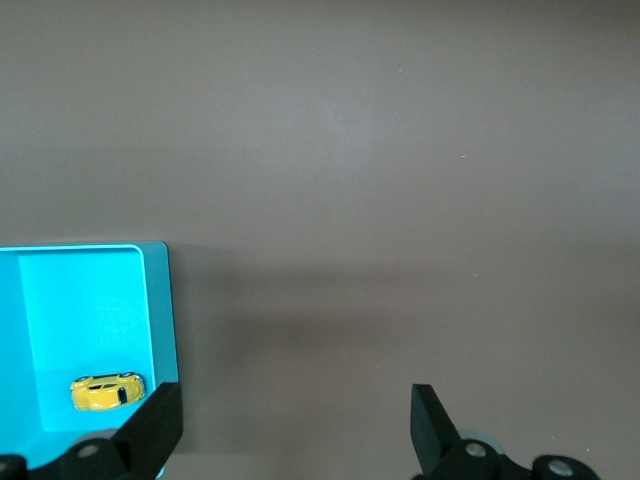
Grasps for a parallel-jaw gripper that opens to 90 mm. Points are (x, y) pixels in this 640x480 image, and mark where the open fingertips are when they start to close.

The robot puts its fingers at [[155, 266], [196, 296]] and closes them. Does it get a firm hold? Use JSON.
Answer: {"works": false, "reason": "finger_hits_object"}

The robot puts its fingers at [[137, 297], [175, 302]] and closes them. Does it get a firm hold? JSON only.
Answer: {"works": true}

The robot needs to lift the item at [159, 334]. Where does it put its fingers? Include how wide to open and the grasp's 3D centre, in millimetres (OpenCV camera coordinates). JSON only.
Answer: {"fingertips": [[137, 317], [176, 298]], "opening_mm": 59, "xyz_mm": [-220, 84, 512]}

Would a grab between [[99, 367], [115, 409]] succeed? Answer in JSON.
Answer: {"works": true}

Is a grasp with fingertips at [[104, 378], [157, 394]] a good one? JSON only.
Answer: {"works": false, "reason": "finger_hits_object"}

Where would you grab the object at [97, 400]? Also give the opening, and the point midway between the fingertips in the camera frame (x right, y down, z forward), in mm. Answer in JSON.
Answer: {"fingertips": [[99, 365], [115, 411]], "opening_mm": 79, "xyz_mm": [-333, 223, 594]}

